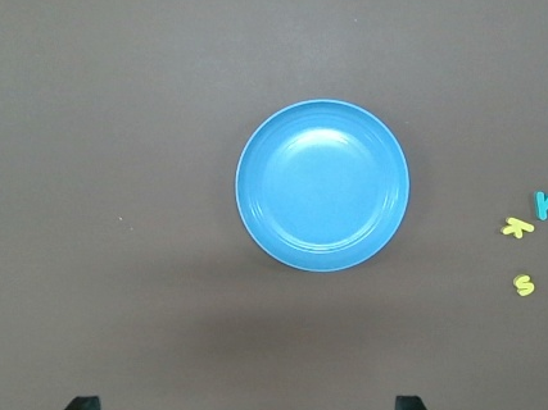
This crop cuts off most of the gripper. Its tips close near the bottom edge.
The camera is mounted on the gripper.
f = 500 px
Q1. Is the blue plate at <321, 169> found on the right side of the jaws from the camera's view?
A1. Yep.

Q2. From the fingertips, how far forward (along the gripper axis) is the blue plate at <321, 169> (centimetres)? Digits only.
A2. 42.7

